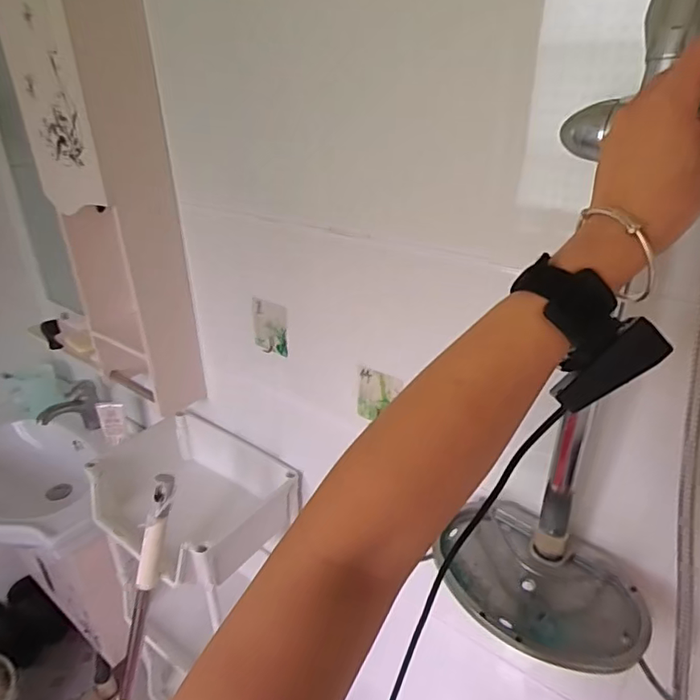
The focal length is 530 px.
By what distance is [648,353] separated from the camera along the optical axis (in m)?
0.323

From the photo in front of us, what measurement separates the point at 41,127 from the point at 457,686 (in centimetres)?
152.7

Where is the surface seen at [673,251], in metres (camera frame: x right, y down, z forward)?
(0.276, -0.084, 0.463)

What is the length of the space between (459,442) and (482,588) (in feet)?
1.269

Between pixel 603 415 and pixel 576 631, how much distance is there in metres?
0.237

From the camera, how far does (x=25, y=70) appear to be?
75.4 cm

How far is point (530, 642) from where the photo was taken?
531mm

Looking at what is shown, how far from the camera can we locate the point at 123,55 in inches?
28.77

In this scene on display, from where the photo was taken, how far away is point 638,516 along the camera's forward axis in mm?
573

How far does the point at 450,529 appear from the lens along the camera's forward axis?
654 mm

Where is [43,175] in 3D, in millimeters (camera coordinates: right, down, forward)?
(-496, -283, 851)

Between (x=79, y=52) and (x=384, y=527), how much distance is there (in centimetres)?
72.3

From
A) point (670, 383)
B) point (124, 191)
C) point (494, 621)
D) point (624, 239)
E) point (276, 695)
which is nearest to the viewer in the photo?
point (276, 695)

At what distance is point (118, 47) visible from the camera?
28.38 inches

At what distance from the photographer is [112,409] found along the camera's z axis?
1.103 meters

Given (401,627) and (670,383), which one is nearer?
(670,383)

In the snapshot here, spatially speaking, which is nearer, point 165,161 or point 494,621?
point 494,621

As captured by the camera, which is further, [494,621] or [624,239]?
[494,621]

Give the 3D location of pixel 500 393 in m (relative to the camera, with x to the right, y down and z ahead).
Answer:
(0.084, 0.025, 0.297)

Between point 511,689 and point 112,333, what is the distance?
1.275 m

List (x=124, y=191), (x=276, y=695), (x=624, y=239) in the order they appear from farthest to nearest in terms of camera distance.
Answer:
(x=124, y=191) > (x=624, y=239) > (x=276, y=695)

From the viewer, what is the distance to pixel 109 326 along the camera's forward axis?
98.2cm

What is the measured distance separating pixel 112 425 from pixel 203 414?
0.236 meters
